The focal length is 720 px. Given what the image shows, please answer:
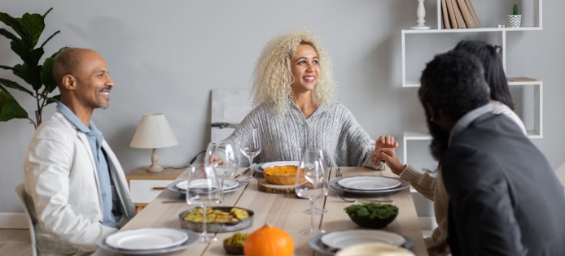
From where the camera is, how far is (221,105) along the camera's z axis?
4.90m

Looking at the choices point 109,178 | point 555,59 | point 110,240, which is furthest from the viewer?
point 555,59

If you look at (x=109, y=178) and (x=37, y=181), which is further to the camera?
(x=109, y=178)

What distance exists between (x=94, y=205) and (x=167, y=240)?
69 cm

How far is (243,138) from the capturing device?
3.54m

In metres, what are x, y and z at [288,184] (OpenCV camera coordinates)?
(0.02, 0.21, 2.72)

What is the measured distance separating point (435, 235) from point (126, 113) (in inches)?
122

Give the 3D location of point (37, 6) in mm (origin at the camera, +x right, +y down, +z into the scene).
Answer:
(-1705, -845, 5031)

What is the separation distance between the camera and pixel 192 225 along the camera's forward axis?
2.10 metres

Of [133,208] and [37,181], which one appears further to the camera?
[133,208]

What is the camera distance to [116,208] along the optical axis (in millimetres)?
2966

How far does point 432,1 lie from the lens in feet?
15.3

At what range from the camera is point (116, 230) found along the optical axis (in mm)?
2414

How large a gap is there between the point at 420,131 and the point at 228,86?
4.34ft

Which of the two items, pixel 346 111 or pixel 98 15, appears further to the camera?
pixel 98 15

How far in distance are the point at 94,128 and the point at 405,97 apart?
251 centimetres

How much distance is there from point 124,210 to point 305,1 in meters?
2.33

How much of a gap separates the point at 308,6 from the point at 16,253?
248 cm

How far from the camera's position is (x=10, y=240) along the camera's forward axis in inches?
195

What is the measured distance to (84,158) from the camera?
2608 millimetres

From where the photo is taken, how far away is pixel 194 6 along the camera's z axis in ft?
16.0

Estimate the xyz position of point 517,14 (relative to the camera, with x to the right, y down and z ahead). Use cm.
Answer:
(145, -71, 448)

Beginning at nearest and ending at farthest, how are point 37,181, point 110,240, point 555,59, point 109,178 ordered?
point 110,240 < point 37,181 < point 109,178 < point 555,59
